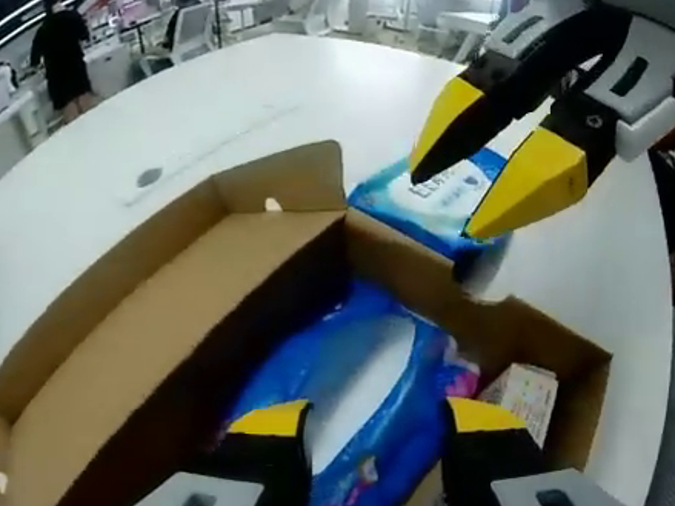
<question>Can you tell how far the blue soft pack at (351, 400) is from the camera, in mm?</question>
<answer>approx. 137 millimeters</answer>
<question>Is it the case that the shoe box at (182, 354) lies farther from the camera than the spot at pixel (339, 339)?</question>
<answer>no</answer>
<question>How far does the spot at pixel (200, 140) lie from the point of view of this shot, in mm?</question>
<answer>approx. 410 millimeters</answer>
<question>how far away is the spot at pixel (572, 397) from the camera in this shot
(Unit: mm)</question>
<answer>approx. 112 millimeters</answer>
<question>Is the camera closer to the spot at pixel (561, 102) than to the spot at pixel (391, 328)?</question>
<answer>yes</answer>
